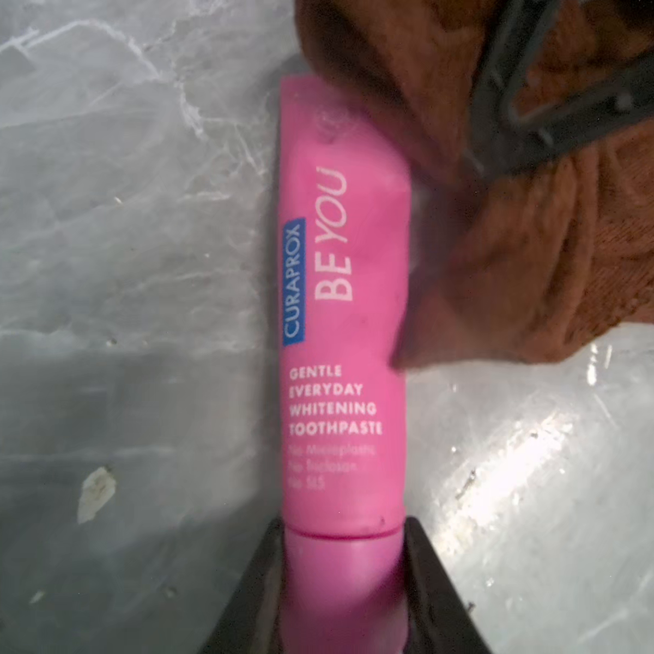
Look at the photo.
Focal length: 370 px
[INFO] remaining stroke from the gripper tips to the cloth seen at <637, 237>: 48 mm
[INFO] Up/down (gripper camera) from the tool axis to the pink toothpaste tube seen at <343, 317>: up
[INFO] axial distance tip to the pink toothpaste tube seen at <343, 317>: 18 mm
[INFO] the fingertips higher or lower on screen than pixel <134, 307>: lower
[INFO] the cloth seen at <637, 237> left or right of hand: right
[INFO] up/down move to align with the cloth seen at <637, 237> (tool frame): 61 mm up
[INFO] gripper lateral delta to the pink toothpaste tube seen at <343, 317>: 3 mm to the left
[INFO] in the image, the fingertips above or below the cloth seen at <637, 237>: below
